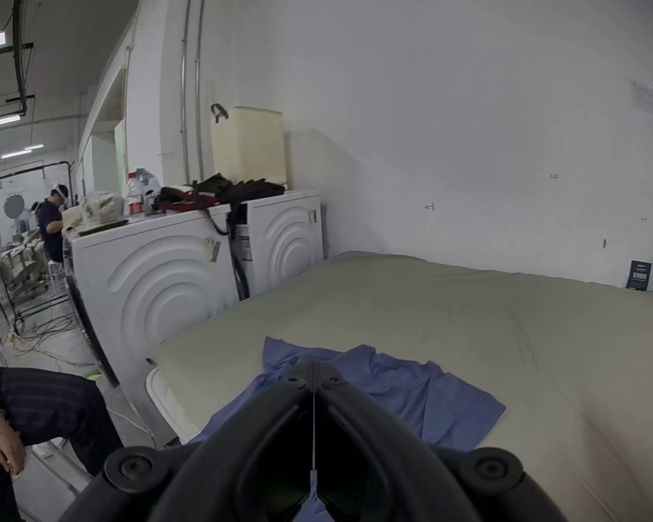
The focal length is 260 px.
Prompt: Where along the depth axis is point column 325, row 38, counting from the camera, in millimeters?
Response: 1190 mm

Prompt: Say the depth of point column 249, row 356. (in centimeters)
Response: 58 cm

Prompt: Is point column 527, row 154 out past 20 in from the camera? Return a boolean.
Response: true

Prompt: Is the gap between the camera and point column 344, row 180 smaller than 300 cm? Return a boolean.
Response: true

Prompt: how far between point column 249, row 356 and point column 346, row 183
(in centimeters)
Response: 114 cm

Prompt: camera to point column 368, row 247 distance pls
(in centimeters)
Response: 149 cm

